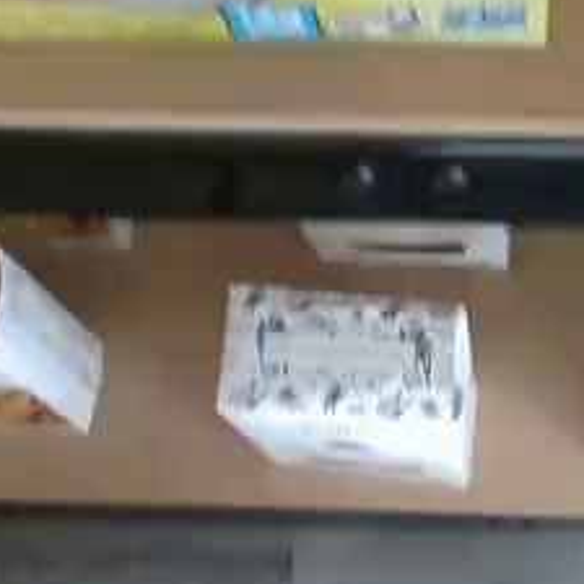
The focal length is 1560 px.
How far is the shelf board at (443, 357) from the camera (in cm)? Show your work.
Real size ~ 15.0 cm
Edge pixels: (440, 511), (446, 273)
Size in pixels = sqrt((446 - 440)**2 + (511 - 273)**2) = 238 px
Depth = focal length * real size / size in pixels = 1560 * 15.0 / 238 = 98.3 cm
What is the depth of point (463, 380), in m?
0.79
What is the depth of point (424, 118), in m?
0.32
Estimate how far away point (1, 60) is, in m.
0.33
